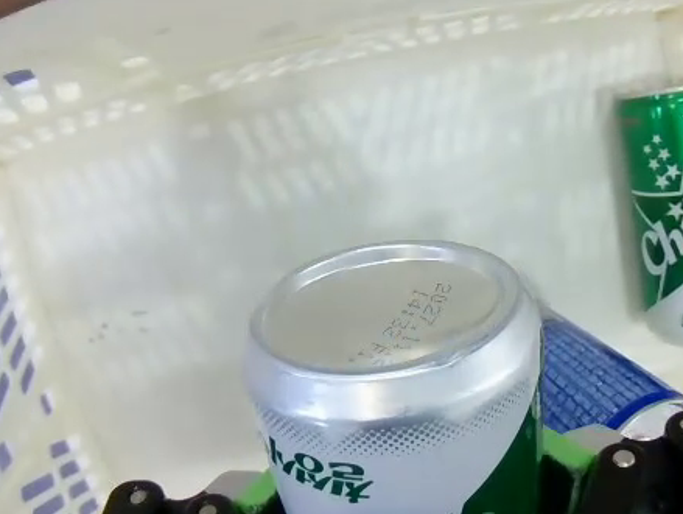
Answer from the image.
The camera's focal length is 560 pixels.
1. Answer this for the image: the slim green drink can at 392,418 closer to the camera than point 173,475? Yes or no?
yes
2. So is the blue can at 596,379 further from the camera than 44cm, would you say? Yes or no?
no
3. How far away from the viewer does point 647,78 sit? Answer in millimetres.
267mm.
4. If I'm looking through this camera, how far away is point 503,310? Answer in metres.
The depth is 0.09m.
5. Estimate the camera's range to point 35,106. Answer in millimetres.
About 143mm from the camera.
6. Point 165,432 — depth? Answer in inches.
That's 11in.
